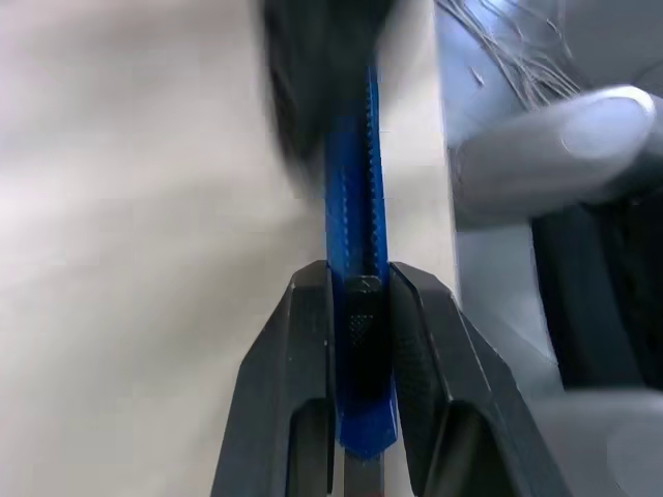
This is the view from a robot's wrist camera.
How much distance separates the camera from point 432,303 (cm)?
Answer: 7.5 cm.
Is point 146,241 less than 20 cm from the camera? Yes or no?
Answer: Yes.
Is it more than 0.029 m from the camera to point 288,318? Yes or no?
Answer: Yes.
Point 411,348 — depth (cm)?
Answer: 7.1 cm.
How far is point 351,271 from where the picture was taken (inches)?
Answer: 3.5 in.
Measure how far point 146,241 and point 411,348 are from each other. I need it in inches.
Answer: 3.0 in.
